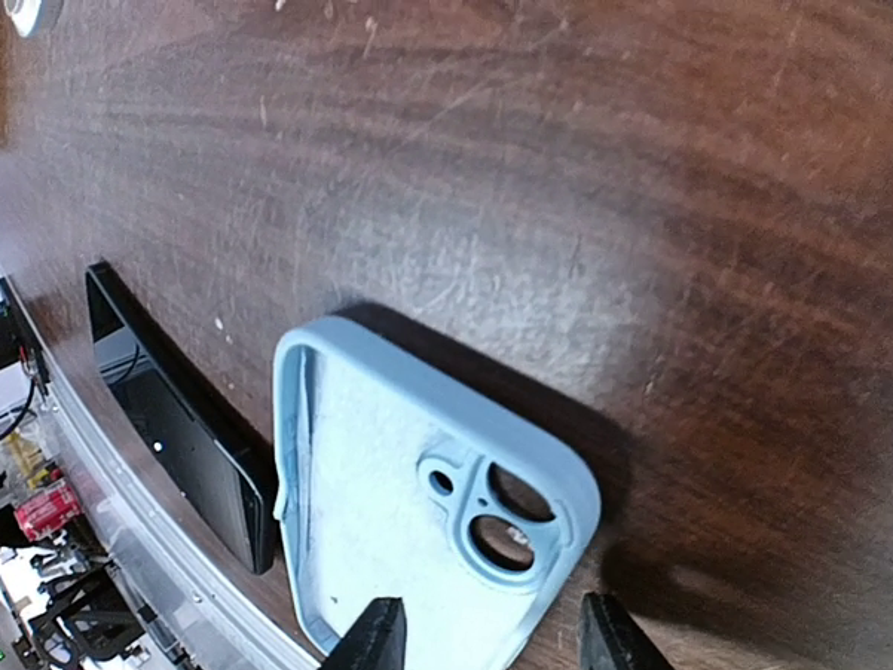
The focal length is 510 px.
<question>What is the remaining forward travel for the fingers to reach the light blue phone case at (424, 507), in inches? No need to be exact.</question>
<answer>1in</answer>
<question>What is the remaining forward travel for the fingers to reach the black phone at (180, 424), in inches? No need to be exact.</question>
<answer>3in</answer>
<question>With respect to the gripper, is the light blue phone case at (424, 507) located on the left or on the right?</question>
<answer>left</answer>
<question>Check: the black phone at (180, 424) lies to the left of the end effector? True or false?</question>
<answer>true</answer>
